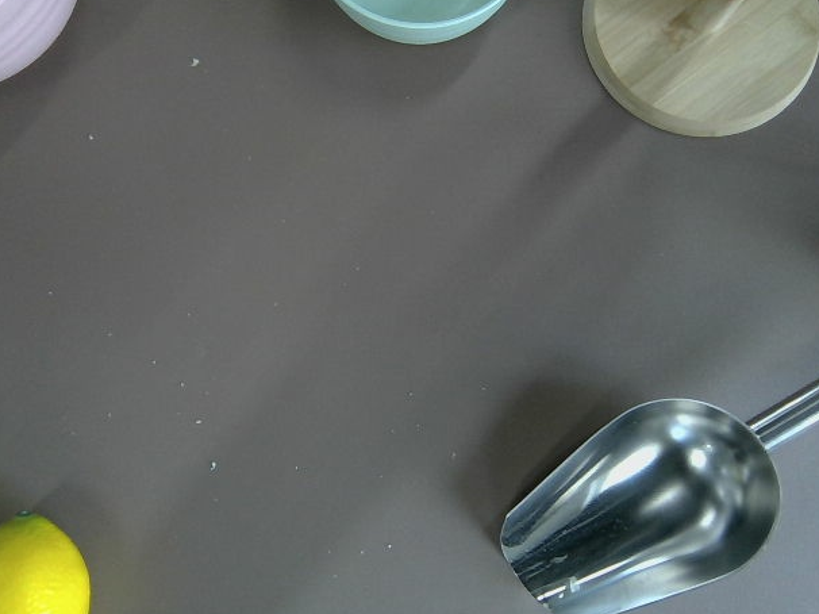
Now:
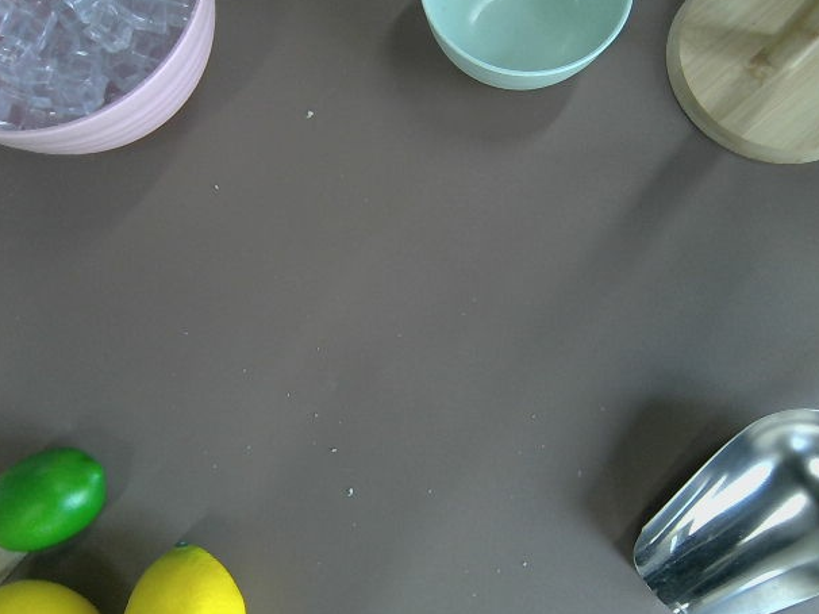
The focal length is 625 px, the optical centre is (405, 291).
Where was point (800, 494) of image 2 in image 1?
[679, 485]
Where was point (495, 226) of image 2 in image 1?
[385, 191]
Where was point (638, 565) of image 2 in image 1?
[506, 551]
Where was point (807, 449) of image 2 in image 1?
[688, 440]
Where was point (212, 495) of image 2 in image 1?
[69, 463]
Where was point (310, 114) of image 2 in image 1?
[195, 62]
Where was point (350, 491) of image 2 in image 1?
[213, 465]
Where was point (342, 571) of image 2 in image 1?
[200, 546]
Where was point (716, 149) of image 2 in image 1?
[627, 118]
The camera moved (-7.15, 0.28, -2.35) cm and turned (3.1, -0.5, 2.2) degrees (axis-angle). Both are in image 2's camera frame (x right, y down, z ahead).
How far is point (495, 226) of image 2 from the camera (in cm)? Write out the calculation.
Same point in image 1: (385, 191)
Lens distortion: small
Without the rotation = (385, 191) rotated by (-3.1, 0.5, -2.2) degrees = (387, 226)
Disparity in x = 387 - 495 = -108 px
Pixels from centre = 387 - 405 = -18 px
Depth = (focal length × move right - pixels from centre × move ahead) / disparity = (625 × (-7.15) - (-18) × (-2.35)) / (-108) = (-4468.75 - 42.3) / (-108) = -4511.05 / (-108) = 41.8 cm
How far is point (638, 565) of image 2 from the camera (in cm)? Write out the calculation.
Same point in image 1: (506, 551)
Lens distortion: small
Without the rotation = (506, 551) rotated by (-3.1, 0.5, -2.2) degrees = (525, 588)
Disparity in x = 525 - 638 = -113 px
Pixels from centre = 525 - 405 = 120 px
Depth = (focal length × move right - pixels from centre × move ahead) / disparity = (625 × (-7.15) - 120 × (-2.35)) / (-113) = (-4468.75 - (-282)) / (-113) = -4186.75 / (-113) = 37.1 cm
